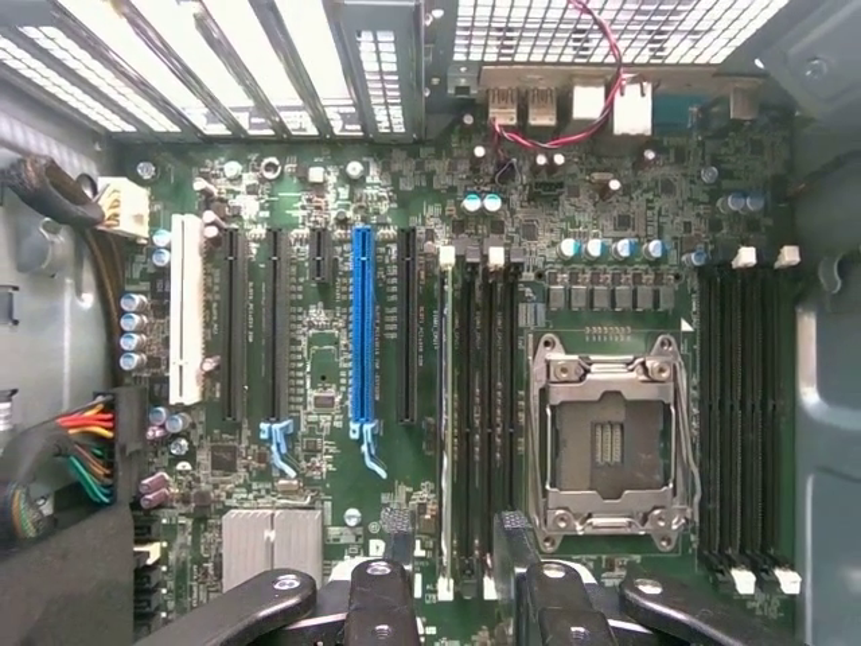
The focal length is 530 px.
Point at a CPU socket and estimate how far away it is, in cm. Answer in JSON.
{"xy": [606, 470], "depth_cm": 25.2}
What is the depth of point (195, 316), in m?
0.248
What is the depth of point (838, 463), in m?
0.231
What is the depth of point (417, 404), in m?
0.255
